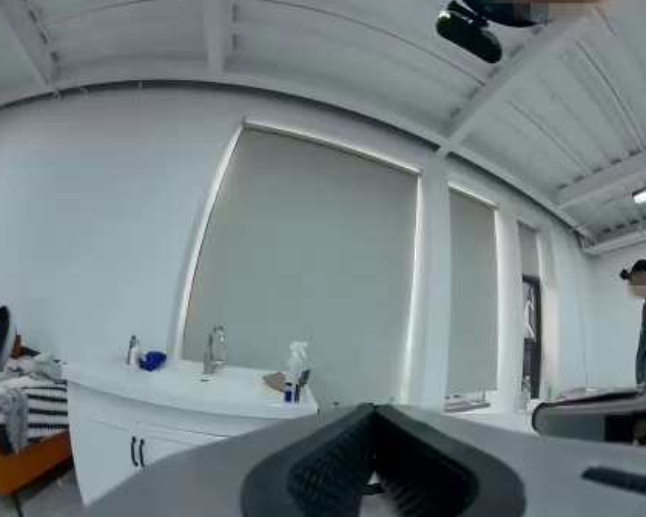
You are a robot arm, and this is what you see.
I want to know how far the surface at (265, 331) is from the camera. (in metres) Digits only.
1.45

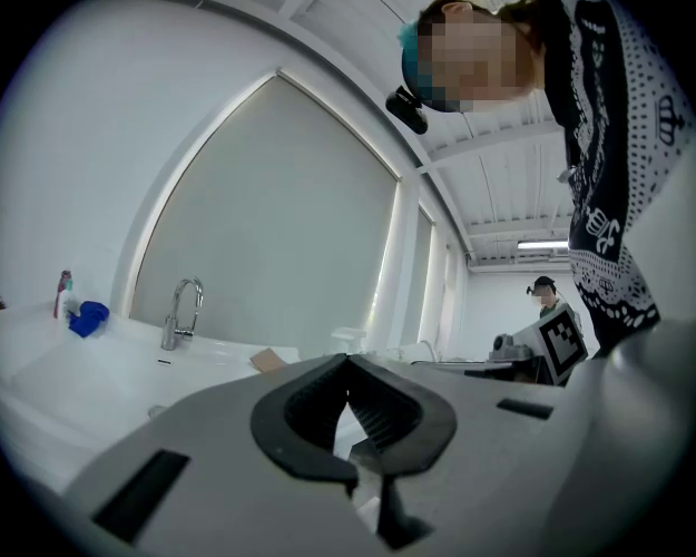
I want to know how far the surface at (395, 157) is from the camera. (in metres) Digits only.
1.53

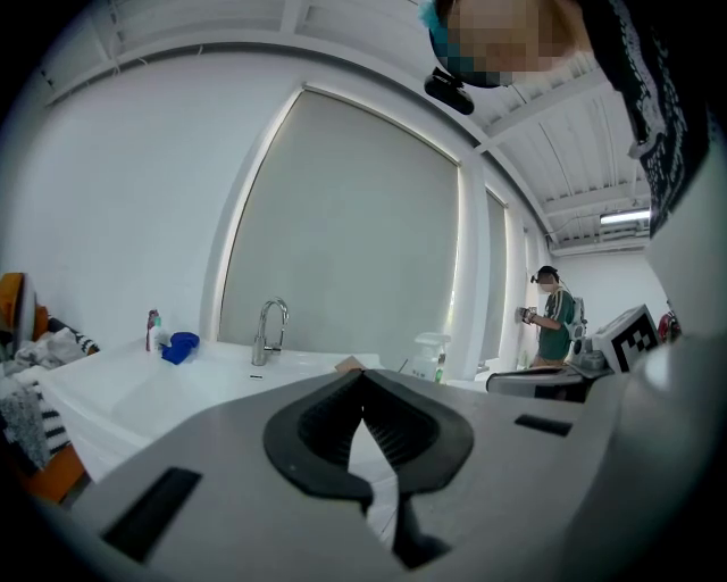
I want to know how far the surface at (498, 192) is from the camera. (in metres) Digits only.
1.72

